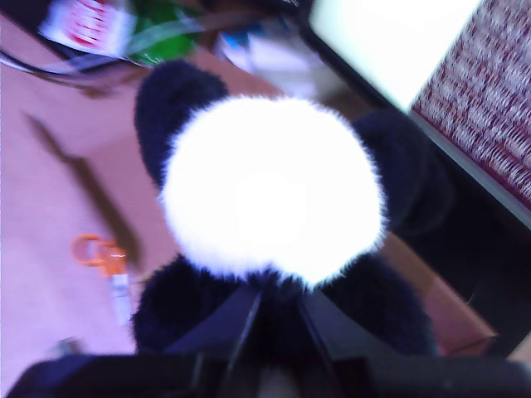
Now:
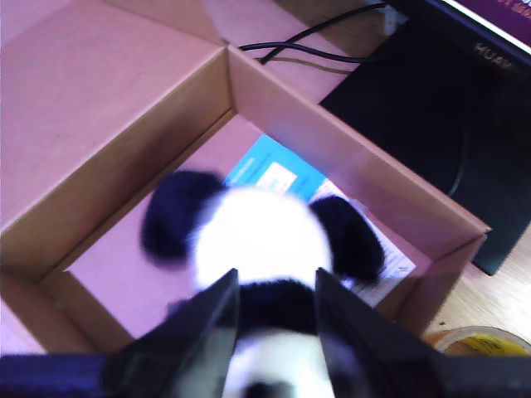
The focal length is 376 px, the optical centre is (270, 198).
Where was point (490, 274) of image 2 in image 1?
hidden
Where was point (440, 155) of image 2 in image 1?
[463, 272]
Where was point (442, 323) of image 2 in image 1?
out of view
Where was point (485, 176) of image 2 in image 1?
[496, 296]
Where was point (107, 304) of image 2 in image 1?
hidden
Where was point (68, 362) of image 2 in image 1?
on the gripper
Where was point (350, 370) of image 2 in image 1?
on the gripper
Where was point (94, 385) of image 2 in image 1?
on the gripper
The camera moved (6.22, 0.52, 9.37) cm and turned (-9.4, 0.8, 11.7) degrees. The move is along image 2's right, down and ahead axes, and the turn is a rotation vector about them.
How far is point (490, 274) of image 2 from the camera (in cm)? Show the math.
Same point in image 1: hidden, so can't triangulate
Depth ≈ 26.9 cm
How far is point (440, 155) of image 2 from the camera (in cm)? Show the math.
Same point in image 1: (463, 272)
Lens distortion: small
Corrected for the turn = (463, 272) rotated by (9.4, -0.8, -11.7) degrees = (459, 170)
Parallax in x = 459 - 440 = 19 px
Pixels from centre = 459 - 270 = 189 px
Depth = (focal length × move right - pixels from centre × move ahead) / parallax = (376 × 6.22 - 189 × 9.37) / 19 = (2338.72 - 1770.93) / 19 = 567.79 / 19 = 29.9 cm
